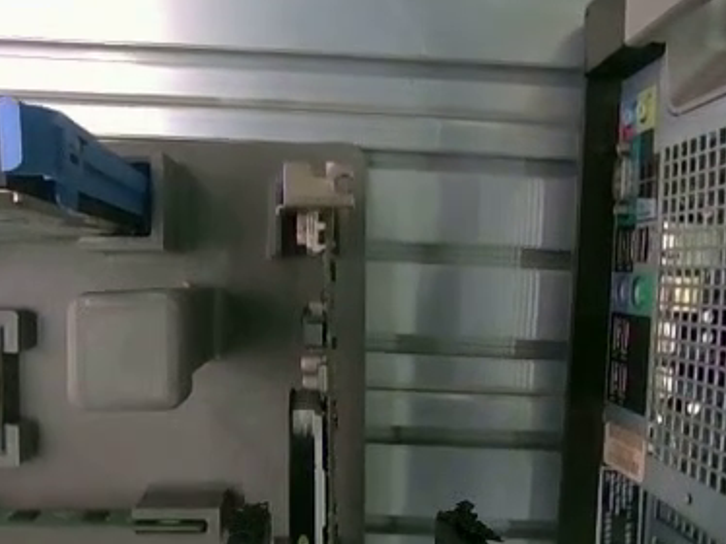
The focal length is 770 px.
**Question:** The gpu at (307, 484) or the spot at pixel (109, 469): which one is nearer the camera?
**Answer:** The gpu at (307, 484).

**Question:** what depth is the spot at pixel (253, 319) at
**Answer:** Approx. 32.5 centimetres.

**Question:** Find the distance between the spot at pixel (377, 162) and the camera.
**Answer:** Approx. 33.4 centimetres.

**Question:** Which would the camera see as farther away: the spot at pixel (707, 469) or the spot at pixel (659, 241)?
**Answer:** The spot at pixel (659, 241).

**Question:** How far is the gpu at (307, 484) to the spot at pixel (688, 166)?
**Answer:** Approx. 16.6 centimetres.

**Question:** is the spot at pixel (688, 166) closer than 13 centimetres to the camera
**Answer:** Nope.

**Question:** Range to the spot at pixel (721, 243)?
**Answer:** Approx. 24.0 centimetres.

